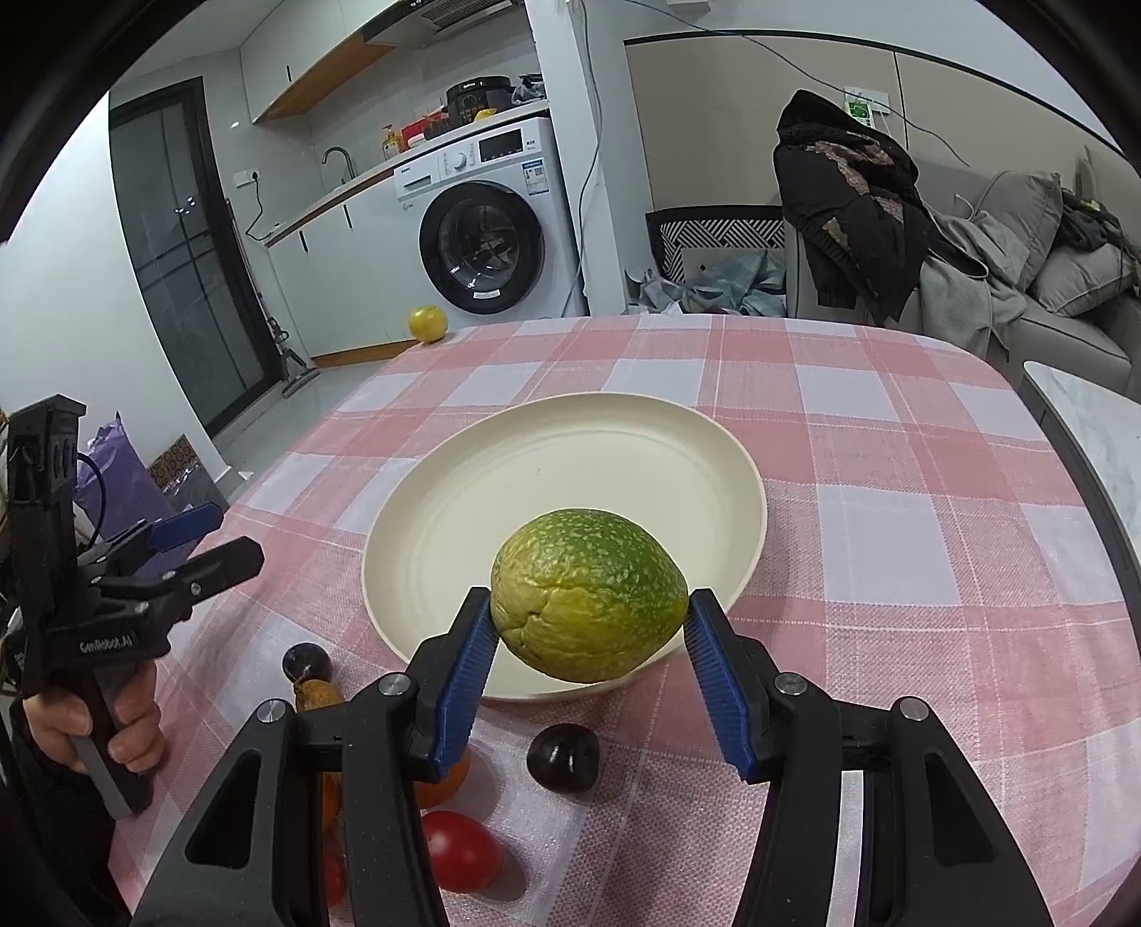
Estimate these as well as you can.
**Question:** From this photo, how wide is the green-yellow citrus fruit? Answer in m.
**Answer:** 0.051 m.

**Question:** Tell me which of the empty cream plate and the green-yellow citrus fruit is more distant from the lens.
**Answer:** The empty cream plate.

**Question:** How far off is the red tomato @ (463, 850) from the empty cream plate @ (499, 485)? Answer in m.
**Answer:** 0.198 m.

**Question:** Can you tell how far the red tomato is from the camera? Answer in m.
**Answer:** 0.096 m.

